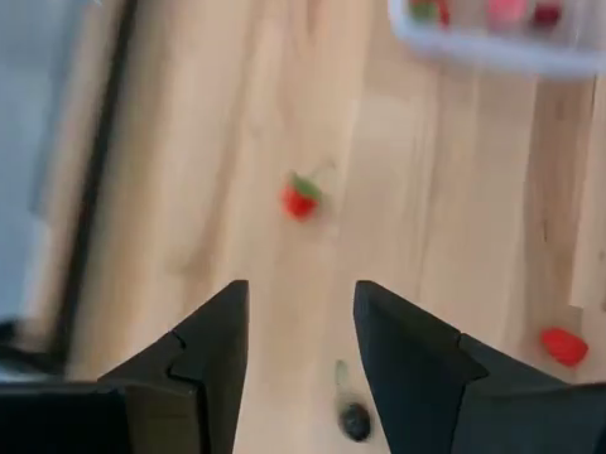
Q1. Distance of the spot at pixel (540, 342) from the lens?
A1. Estimated at 31.5 cm.

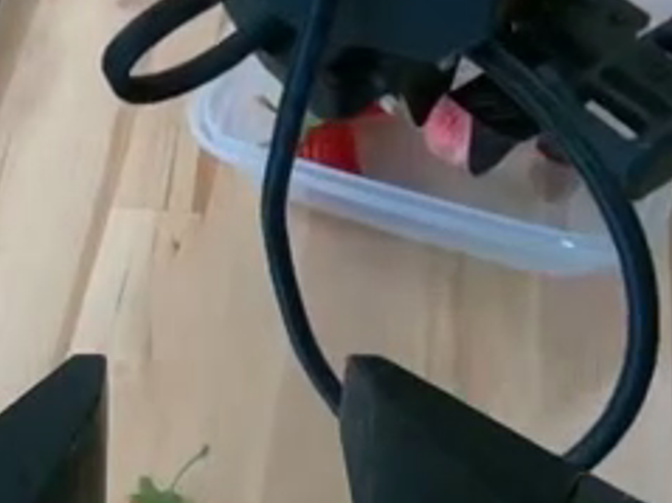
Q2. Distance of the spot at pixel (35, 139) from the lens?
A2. Estimated at 41.2 cm.

